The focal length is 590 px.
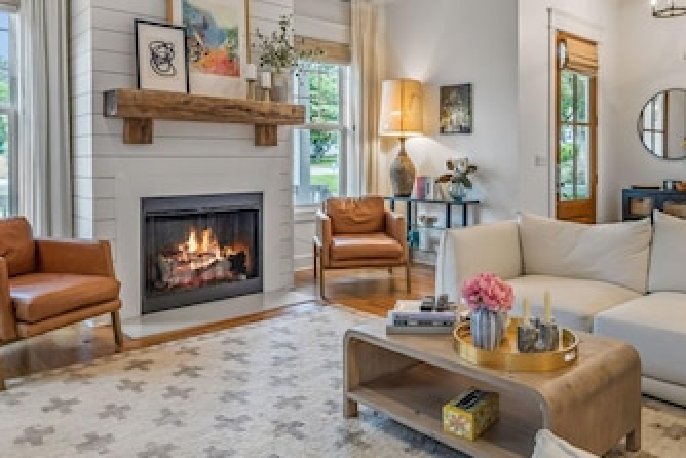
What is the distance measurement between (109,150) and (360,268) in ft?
6.39

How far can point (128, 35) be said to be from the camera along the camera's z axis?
4.02 m

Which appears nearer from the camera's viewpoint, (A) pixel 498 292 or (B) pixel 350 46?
(A) pixel 498 292

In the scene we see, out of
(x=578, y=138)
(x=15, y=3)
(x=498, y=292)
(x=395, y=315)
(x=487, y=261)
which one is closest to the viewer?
(x=498, y=292)

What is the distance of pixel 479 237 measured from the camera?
10.7ft

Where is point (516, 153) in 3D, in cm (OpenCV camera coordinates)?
(154, -67, 502)

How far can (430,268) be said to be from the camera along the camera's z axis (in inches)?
225

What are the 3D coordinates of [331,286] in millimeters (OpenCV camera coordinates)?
(-69, 464, 5069)

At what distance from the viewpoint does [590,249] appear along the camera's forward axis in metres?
3.19

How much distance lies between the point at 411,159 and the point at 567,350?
4240 millimetres

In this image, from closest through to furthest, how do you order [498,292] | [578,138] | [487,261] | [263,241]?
1. [498,292]
2. [487,261]
3. [263,241]
4. [578,138]

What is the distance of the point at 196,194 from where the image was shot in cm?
442

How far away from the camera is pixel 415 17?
584 centimetres

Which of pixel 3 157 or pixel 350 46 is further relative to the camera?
pixel 350 46

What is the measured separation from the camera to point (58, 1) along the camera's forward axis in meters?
4.09

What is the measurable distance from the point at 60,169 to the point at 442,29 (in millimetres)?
3530

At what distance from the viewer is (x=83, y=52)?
13.2 feet

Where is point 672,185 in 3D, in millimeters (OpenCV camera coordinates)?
(3350, -438, 5632)

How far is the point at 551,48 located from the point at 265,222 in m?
3.02

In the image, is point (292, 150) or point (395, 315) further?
point (292, 150)

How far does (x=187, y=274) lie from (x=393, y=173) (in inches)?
88.9

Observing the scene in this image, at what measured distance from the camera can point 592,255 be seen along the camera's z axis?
3.17 metres

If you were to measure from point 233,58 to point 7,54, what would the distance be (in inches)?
57.2
